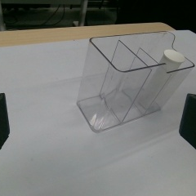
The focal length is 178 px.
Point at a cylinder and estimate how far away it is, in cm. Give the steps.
Location: (171, 61)
Edge pixels: (144, 108), (176, 50)
Size in the image = √((176 − 144)² + (108 − 50)²) = 66 px
Actual size ≈ 8.3 cm
Depth = focal length × actual size / size in the image = 178 × 8.3 / 66 = 22.4 cm
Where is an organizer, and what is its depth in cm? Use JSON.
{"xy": [130, 91], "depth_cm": 19.0}
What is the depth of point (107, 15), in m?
2.189
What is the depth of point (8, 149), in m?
0.199
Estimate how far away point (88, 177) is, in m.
0.191
